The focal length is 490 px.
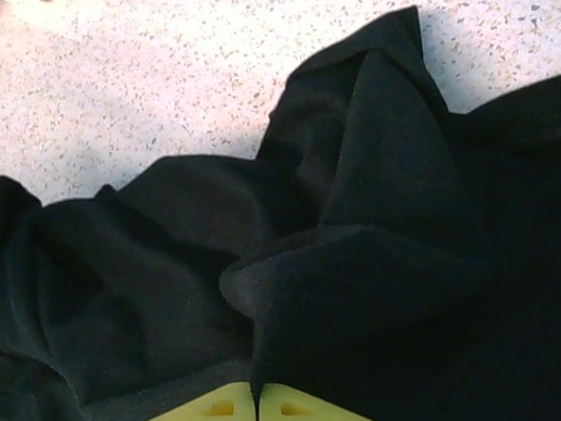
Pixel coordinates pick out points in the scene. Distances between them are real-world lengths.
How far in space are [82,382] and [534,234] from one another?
20.5 cm

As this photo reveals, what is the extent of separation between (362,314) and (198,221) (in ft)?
0.36

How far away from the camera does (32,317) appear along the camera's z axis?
0.23 metres

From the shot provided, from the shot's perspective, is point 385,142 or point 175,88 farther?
point 175,88

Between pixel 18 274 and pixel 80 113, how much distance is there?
19.9 cm

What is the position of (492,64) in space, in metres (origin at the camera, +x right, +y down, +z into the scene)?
(0.117, -0.081, 0.281)

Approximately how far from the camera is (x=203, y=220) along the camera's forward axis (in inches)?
9.55

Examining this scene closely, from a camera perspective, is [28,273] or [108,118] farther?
[108,118]

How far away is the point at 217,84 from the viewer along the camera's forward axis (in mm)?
358

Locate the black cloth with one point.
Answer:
[374, 270]

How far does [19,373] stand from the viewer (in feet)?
0.88

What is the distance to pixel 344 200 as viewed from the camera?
195mm

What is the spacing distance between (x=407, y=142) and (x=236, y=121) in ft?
0.50

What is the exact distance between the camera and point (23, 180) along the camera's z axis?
407mm

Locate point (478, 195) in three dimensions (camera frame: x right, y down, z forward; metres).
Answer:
(0.091, -0.007, 0.232)

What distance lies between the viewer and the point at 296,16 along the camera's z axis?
1.156 ft

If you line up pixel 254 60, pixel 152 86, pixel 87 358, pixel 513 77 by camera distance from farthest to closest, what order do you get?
pixel 152 86 > pixel 254 60 > pixel 513 77 > pixel 87 358

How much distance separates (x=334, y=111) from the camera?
0.850ft
